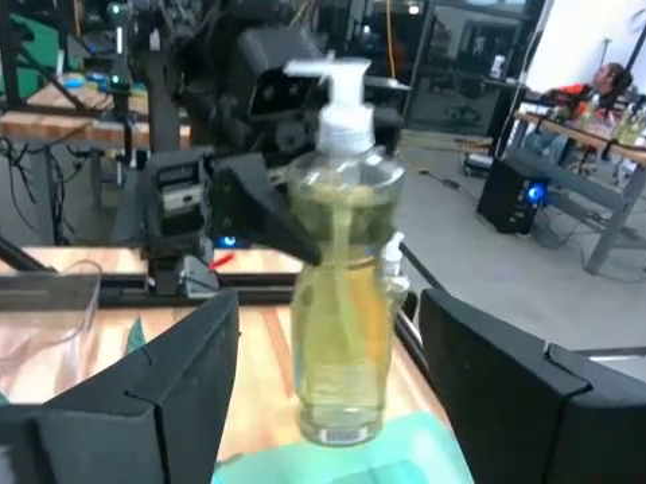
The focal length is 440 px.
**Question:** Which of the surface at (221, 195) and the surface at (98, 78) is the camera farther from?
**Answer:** Probably the surface at (98, 78).

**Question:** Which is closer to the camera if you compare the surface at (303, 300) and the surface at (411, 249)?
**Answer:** The surface at (303, 300) sits closer.

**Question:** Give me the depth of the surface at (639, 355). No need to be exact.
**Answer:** Around 2.3 metres.

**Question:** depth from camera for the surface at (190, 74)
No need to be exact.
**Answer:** Maybe 0.3 metres.

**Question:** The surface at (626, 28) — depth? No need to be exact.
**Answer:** Somewhere near 3.8 metres.

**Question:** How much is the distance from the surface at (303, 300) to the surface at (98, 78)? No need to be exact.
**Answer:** Close to 2.3 metres.

